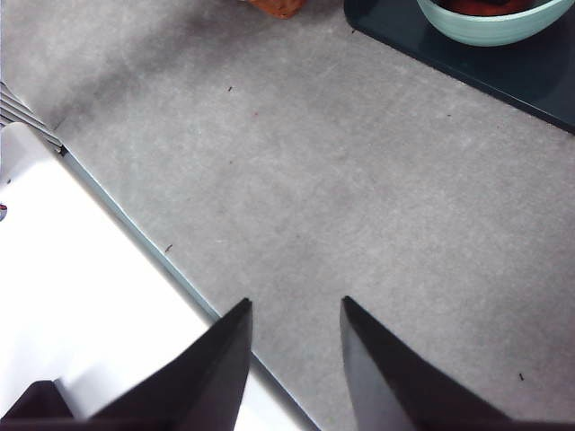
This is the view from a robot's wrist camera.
Which is nearer in depth, pixel (378, 127) or pixel (467, 294)?
Options: pixel (378, 127) | pixel (467, 294)
pixel (467, 294)
Which is nearer in depth, pixel (70, 75) or pixel (1, 285)?
Options: pixel (70, 75) | pixel (1, 285)
pixel (1, 285)
Which is nearer in depth, pixel (447, 153) or pixel (232, 19)?
Options: pixel (447, 153) | pixel (232, 19)
pixel (447, 153)
